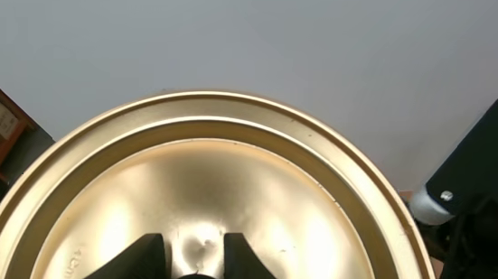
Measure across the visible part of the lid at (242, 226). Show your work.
Actual span ≈ 15.6 cm
Endpoints: (2, 203), (422, 244)
Apparent span = sqrt((422 - 2)^2 + (244 - 203)^2) = 422 px
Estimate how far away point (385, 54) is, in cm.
37.7
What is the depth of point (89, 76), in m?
0.44
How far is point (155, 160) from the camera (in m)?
0.15
